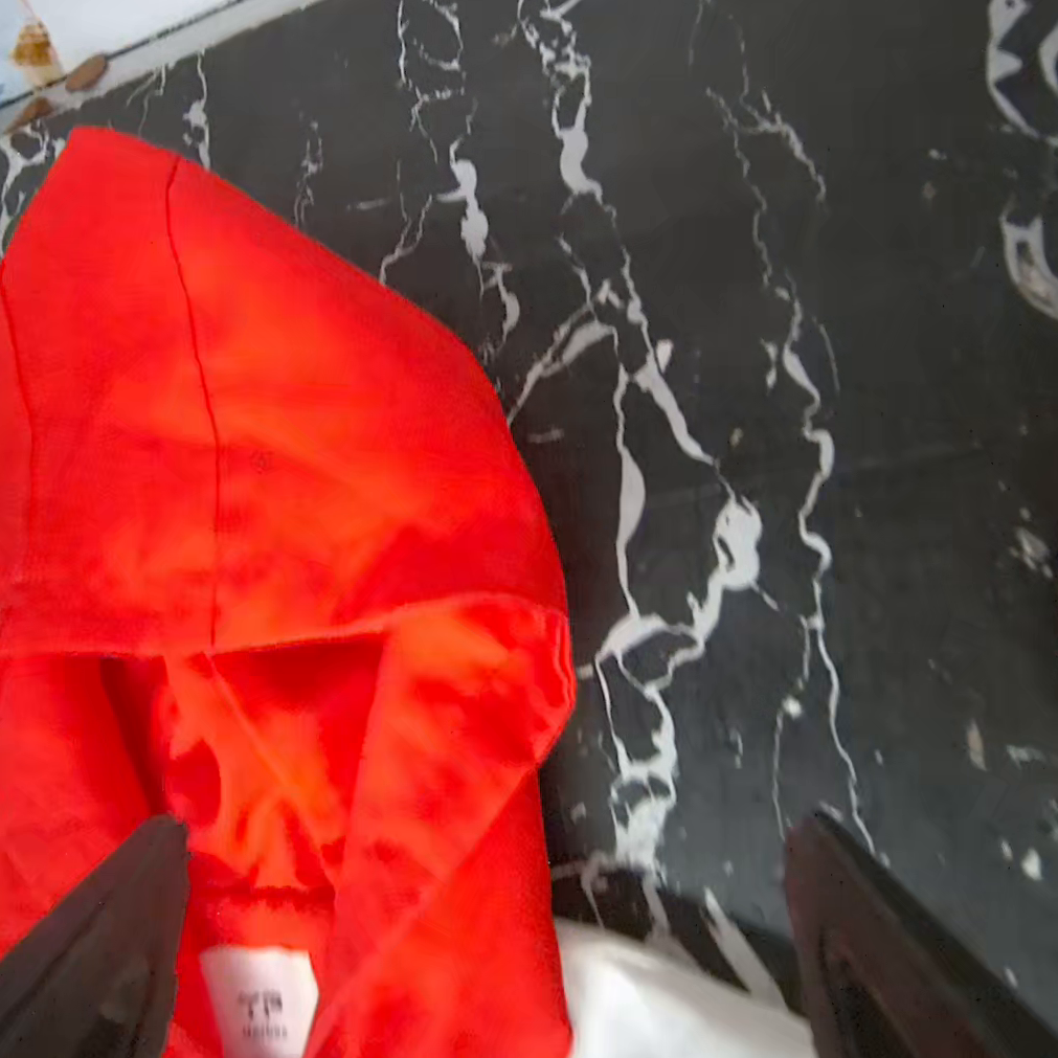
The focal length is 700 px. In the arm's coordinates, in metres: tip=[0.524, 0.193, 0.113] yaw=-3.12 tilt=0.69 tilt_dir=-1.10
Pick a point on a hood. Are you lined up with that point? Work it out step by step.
Hood: at (234, 613)
Going straight down, the gripper lands at: (618, 710)
Gap right in the image ~ -0.089 m
Gap up in the image ~ 0.023 m
Image right, in the arm's axes = (cos(yaw), sin(yaw)) = (cos(-3.12), sin(-3.12)) = (-1.000, -0.022)
Image up, in the arm's axes = (-sin(yaw), cos(yaw)) = (0.022, -1.000)
Move = gap right * image right + gap up * image up = -0.089 * (-1.000, -0.022) + 0.023 * (0.022, -1.000) = (0.090, -0.021) m
Goal = tip + move = (0.524, 0.193) + (0.090, -0.021) = (0.614, 0.172) m
Distance to move = sqrt(0.090**2 + (-0.021)**2) = 0.092 m
Lined up (within 0.02 m)? 0.092 >= 0.02, so no
